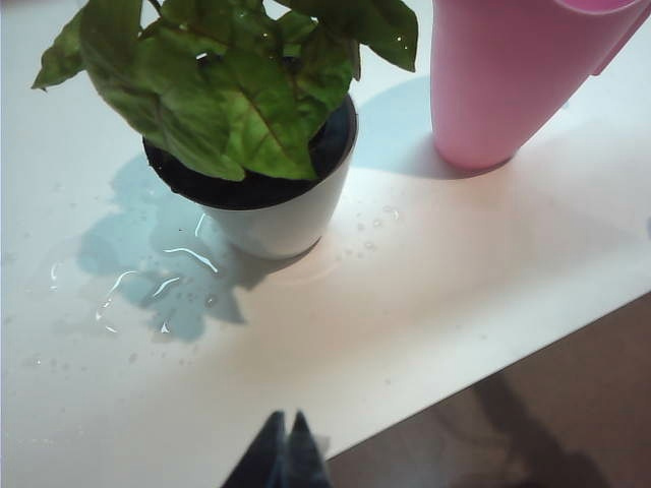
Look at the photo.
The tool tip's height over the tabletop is 25.9 cm.
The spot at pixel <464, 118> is 8.0 cm above the tabletop.
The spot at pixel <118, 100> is 22.7 cm above the tabletop.
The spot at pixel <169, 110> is 23.5 cm above the tabletop.
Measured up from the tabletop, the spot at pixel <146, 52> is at 25.0 cm.
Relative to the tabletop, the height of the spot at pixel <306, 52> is 20.9 cm.
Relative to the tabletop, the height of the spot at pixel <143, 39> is 25.1 cm.
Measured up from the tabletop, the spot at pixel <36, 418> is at 0.0 cm.
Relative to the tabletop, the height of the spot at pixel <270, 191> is 12.7 cm.
